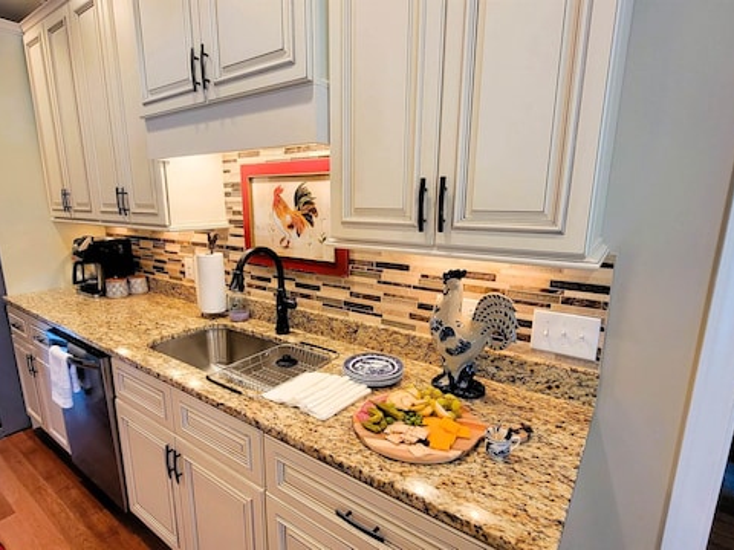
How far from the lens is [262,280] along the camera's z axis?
185 centimetres

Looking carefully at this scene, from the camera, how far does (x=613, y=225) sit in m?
1.08

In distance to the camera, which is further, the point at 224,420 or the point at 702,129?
the point at 224,420

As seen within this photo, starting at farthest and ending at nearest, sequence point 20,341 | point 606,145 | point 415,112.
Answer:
point 20,341 > point 415,112 > point 606,145

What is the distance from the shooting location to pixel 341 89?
1090 millimetres

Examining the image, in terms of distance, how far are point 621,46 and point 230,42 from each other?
1.06 meters

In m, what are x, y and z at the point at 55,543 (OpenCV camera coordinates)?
(-1.37, 1.18, 1.65)

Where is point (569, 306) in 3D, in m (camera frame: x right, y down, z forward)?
(0.57, 0.09, 1.17)

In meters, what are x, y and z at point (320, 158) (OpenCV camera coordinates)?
(-0.19, -0.45, 1.52)

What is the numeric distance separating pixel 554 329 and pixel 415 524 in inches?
26.4

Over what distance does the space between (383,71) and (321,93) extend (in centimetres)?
20

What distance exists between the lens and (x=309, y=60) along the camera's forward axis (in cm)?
109

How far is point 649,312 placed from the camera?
3.53 feet

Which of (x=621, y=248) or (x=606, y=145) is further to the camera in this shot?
(x=621, y=248)

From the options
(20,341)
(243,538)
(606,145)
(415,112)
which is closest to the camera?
(606,145)

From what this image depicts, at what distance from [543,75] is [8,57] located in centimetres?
287

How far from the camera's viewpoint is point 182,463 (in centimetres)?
135

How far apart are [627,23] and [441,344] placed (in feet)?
2.73

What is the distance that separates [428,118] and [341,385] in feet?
2.61

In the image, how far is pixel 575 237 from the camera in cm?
86

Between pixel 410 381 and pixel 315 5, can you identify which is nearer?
pixel 315 5

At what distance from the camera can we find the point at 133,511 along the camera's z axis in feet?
5.35

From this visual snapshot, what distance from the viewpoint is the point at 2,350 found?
7.37ft
